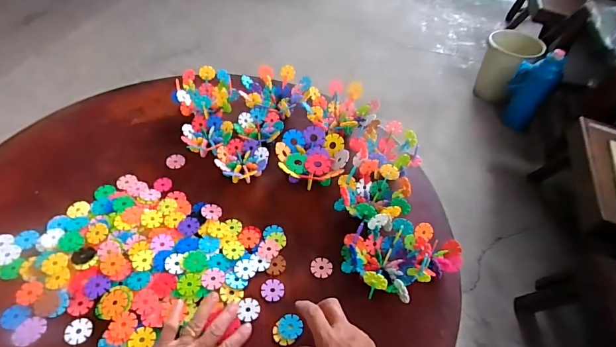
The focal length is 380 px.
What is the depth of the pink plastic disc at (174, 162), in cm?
68.7
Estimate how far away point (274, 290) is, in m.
0.53
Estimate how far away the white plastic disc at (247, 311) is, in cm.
51.5
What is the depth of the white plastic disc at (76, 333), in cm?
48.0
